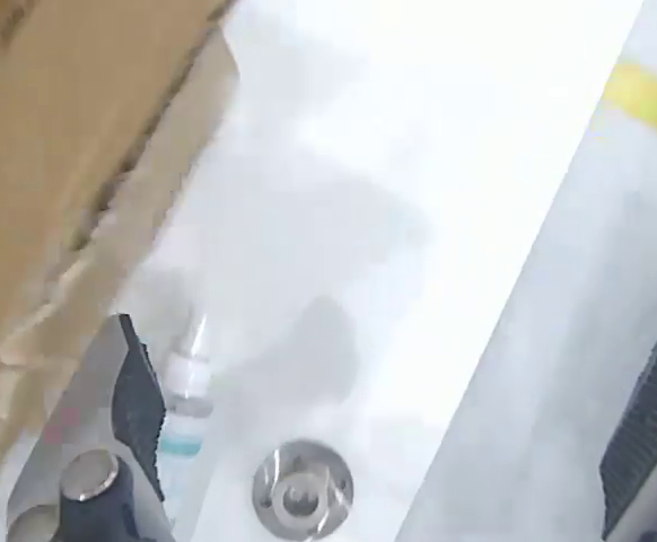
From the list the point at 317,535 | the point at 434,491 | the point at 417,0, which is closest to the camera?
the point at 317,535

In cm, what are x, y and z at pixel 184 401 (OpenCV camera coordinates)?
(-8.3, 7.4, 31.7)

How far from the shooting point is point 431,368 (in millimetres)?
311

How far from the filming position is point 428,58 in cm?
33.4

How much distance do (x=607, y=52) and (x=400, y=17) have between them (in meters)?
0.135

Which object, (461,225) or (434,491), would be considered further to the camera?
(434,491)

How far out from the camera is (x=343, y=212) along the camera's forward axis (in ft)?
1.066

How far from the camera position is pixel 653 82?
0.956 metres

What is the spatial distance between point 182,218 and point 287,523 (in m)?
0.182

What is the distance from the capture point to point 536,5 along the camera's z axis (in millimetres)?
335

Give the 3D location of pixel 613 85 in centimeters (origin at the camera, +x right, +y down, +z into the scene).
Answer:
(52.4, -35.1, 95.9)

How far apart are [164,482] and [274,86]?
238 millimetres

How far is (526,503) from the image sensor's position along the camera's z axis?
88.6 cm

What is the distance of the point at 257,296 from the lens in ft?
1.055

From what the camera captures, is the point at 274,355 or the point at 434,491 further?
the point at 434,491

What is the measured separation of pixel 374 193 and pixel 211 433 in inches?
6.53

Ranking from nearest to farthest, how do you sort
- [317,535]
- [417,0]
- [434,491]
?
[317,535] < [417,0] < [434,491]

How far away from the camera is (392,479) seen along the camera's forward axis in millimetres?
304

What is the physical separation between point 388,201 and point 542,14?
0.159 m

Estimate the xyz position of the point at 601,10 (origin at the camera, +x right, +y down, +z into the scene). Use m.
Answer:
(0.173, -0.170, 0.332)

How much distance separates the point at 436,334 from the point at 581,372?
2.363 ft

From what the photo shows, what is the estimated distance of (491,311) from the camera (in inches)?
12.35
